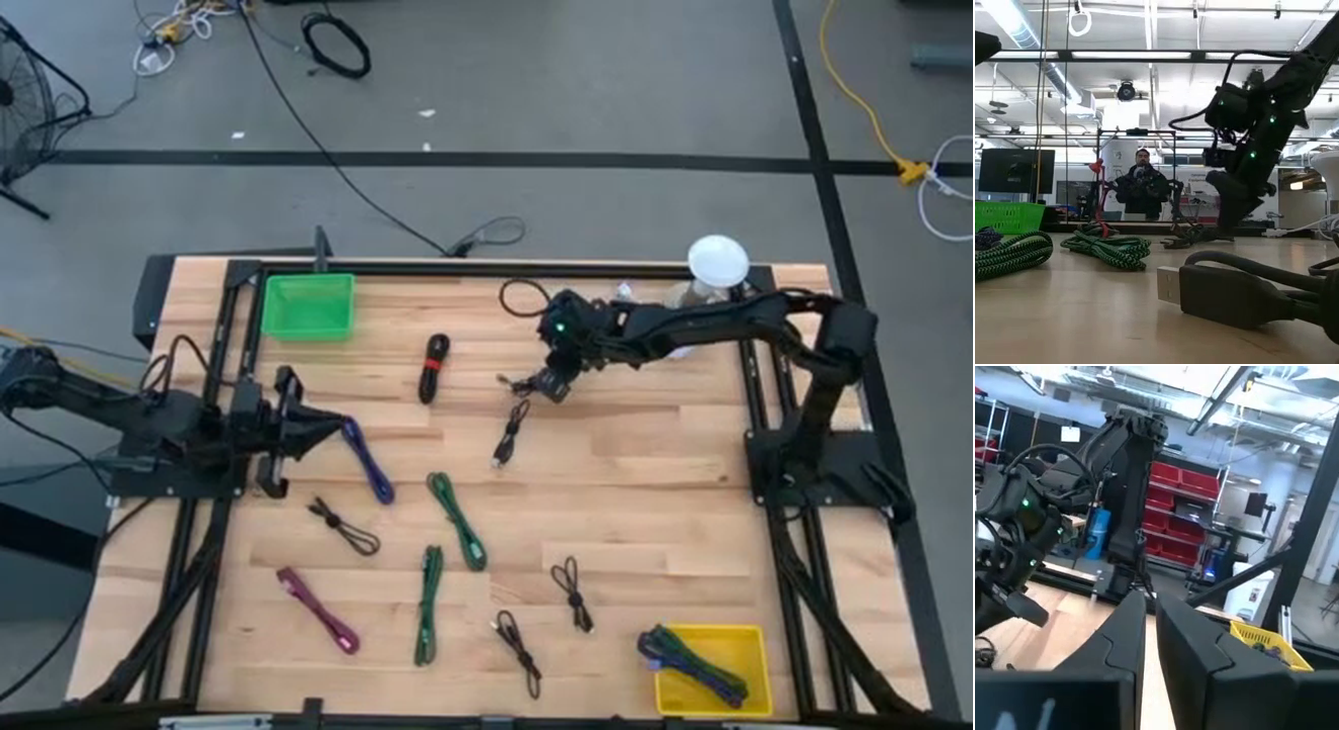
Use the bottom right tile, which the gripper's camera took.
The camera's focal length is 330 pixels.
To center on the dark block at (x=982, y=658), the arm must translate left.
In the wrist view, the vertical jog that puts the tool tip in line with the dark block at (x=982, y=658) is 22 cm down.
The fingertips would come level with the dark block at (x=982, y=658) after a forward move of 26 cm.
